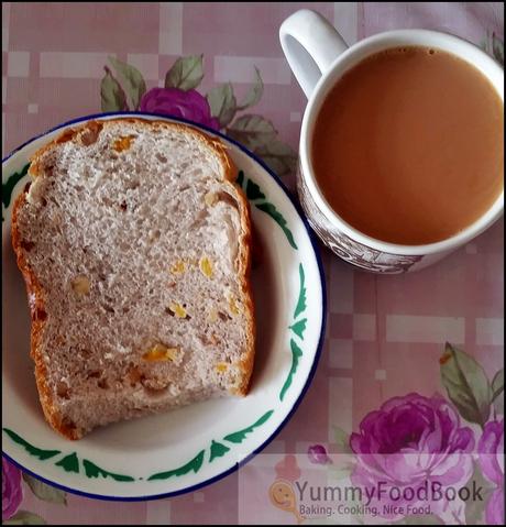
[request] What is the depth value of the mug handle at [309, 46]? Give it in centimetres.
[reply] 41.4
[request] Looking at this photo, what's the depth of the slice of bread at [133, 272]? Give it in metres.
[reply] 0.482
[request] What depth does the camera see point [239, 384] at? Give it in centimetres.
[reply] 47.8
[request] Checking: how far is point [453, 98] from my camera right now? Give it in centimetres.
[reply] 41.0
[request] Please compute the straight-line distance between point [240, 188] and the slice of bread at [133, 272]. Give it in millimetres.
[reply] 62
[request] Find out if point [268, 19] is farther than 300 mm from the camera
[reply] yes
